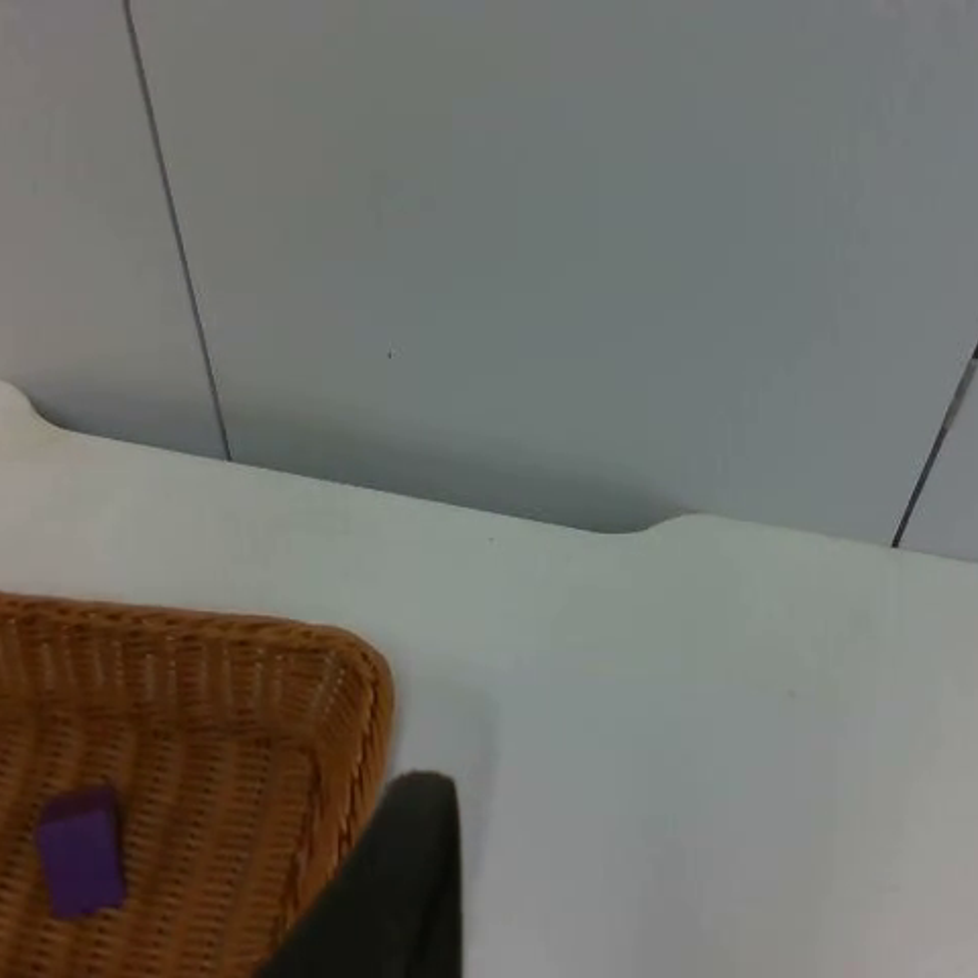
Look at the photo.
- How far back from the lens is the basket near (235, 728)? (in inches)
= 24.1
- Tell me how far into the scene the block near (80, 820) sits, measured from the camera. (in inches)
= 21.4
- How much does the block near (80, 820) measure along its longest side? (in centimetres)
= 5.3
